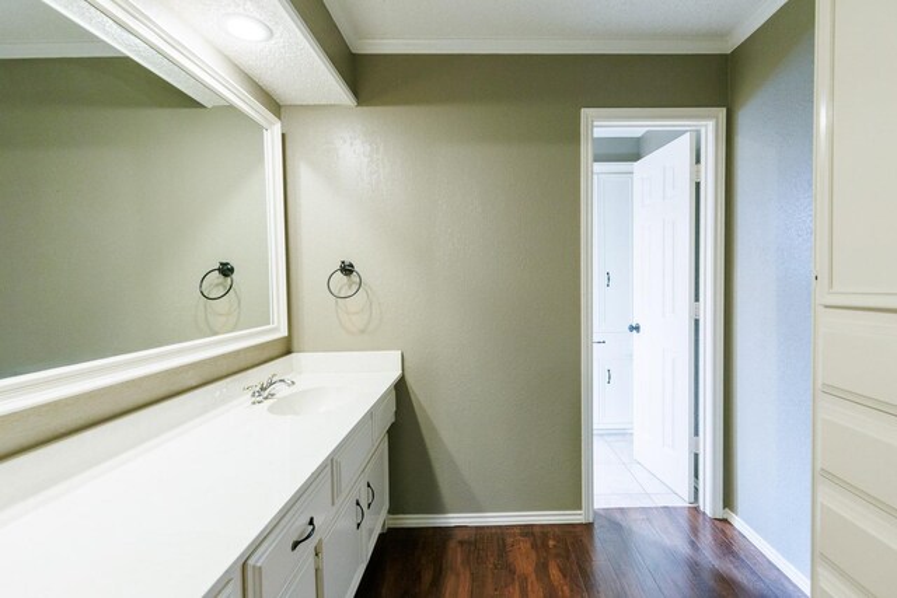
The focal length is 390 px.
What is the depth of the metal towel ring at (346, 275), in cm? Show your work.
Edge pixels: (344, 260), (344, 299)
Real span: about 20.9 cm
Apparent span = 299 - 260 = 39 px
Depth = focal length * real span / apparent span = 390 * 20.9 / 39 = 209.0 cm
